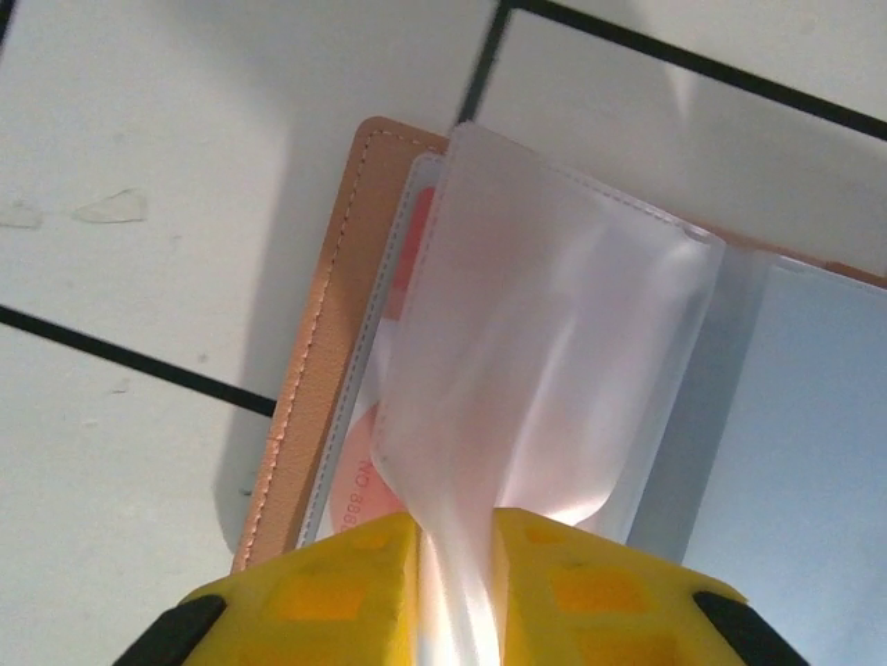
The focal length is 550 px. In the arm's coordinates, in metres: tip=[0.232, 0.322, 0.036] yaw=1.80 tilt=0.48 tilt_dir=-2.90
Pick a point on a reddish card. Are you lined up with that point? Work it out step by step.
Reddish card: at (363, 465)
Where the gripper would land: (455, 533)
Error right in the picture ≈ -0.017 m
Error up in the picture ≈ 0.010 m
Picture right, in the arm's axes = (cos(yaw), sin(yaw)) = (cos(1.80), sin(1.80)) = (-0.227, 0.974)
Picture up, in the arm's axes = (-sin(yaw), cos(yaw)) = (-0.974, -0.227)
Move = error right × picture right + error up × picture up = -0.017 × (-0.227, 0.974) + 0.010 × (-0.974, -0.227) = (-0.006, -0.019) m
Goal = tip + move = (0.232, 0.322) + (-0.006, -0.019) = (0.226, 0.303) m
Length of the move = √((-0.006)² + (-0.019)²) = 0.01992 m
Lined up (within 0.02 m)? 0.01992 < 0.02, so yes
